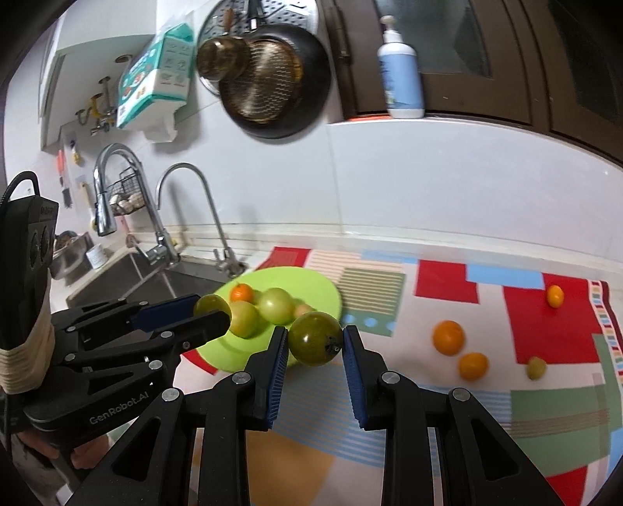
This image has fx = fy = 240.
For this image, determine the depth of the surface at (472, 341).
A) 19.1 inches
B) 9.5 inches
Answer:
B
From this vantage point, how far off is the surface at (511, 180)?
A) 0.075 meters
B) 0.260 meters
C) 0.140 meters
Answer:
B
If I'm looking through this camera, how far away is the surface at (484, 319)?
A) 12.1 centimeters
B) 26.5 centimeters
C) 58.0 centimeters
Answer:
B
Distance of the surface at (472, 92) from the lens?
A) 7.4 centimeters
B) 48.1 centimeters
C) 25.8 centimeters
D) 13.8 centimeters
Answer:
C
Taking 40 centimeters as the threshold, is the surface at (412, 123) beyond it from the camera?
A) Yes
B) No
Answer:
B
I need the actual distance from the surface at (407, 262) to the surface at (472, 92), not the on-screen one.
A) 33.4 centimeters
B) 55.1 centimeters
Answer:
A
